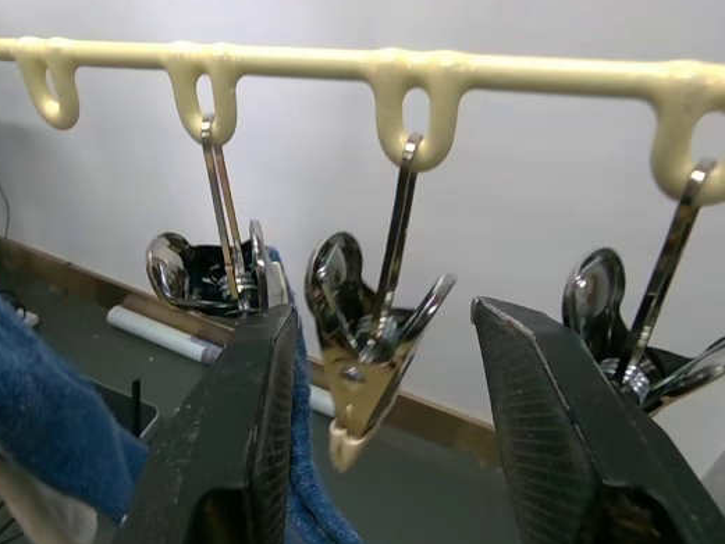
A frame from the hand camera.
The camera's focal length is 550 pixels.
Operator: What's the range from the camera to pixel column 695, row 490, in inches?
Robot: Approximately 2.5 in.
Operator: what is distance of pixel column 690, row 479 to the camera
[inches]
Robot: 2.5 in or so.
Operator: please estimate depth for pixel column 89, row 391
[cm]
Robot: Around 20.7 cm.
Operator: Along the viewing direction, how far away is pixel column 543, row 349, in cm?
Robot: About 7.9 cm from the camera.
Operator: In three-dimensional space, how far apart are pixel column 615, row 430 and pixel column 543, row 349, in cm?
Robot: Close to 1.5 cm.
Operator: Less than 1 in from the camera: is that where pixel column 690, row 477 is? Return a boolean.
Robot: False
